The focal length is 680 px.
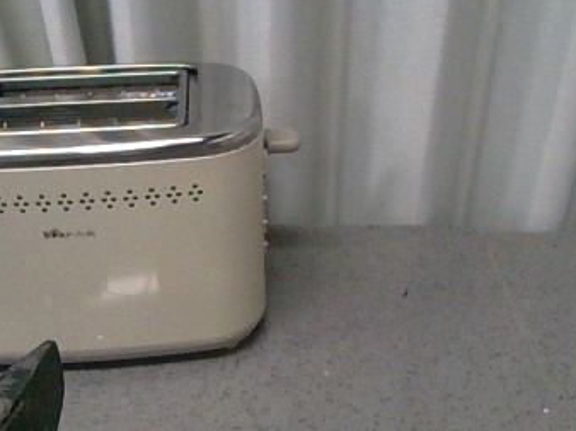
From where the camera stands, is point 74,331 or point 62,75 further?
point 62,75

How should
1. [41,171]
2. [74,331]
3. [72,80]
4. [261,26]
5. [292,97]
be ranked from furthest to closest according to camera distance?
[292,97] > [261,26] > [72,80] > [74,331] > [41,171]

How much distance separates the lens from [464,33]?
1.940ft

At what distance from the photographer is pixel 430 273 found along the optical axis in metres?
0.61

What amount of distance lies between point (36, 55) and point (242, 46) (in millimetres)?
187

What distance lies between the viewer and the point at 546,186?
0.66m

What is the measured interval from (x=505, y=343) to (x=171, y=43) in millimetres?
384

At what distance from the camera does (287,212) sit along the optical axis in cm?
70.8

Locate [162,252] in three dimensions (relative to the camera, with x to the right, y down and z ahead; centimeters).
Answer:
(-8.2, 2.4, 44.3)

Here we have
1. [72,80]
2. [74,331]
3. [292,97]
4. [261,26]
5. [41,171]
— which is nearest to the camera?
[41,171]

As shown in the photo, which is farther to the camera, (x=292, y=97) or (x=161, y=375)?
(x=292, y=97)

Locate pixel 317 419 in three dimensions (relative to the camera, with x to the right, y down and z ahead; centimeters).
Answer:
(2.0, 13.8, 45.8)

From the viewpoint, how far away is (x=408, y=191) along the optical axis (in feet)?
2.18

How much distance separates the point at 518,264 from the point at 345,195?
18.9cm

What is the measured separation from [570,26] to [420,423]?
1.166 feet

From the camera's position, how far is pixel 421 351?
517 mm

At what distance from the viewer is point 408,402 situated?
47.2cm

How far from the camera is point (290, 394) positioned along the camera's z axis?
47.9 cm

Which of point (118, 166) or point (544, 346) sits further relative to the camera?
point (544, 346)

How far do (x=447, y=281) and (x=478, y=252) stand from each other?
5.9 centimetres

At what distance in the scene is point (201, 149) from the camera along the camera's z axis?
41.3cm

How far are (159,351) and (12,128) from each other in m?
0.19

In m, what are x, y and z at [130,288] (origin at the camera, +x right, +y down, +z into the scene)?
(-0.106, 0.049, 0.455)
